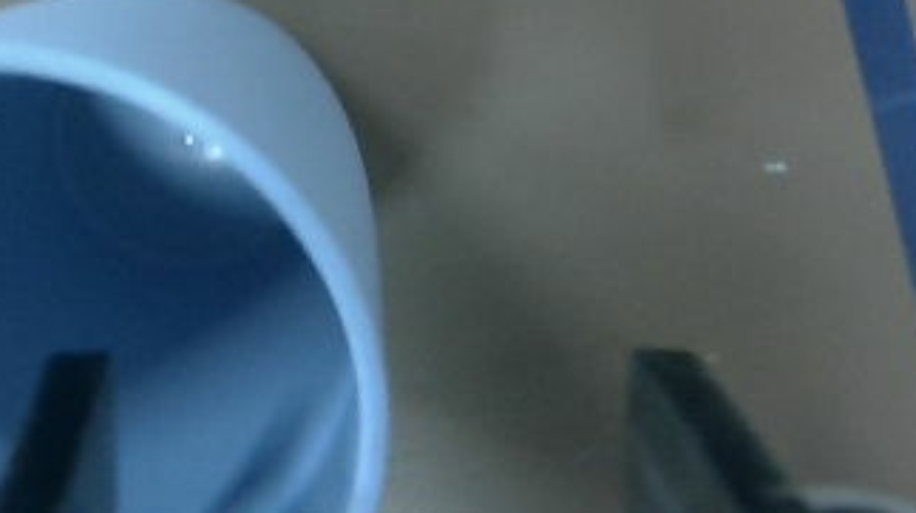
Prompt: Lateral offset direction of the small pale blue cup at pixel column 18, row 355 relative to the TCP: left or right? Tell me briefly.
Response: Hmm, left.

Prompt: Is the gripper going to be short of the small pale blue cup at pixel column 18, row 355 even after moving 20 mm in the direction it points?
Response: Yep.

